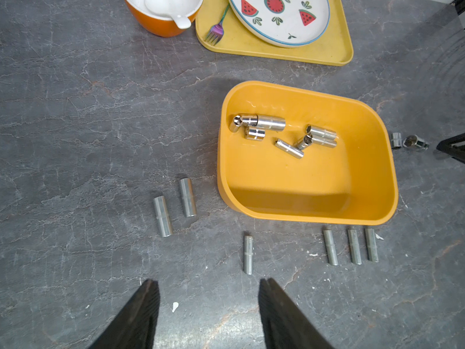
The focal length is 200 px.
**Question:** State the lateral offset of the shiny socket at x=292, y=150 with respect to the gripper tips. Measure in mm. A rough figure will do.
**Answer:** 131 mm right.

**Question:** how much do we shift the wrist sideways to center the fingers on the fork at x=214, y=35
Measure in mm. A rough figure will do.
**Answer:** 11 mm right.

**Question:** you need to point at the fork at x=214, y=35 - up or down in your camera picture?
**Answer:** Up.

**Question:** would 530 mm of forward travel leave the gripper short of the fork at x=214, y=35
**Answer:** Nope.

**Question:** How far forward, along the gripper's axis, is the shiny socket at x=292, y=150 from the tips of the jaws (mm)? A rough figure will do.
**Answer:** About 225 mm.

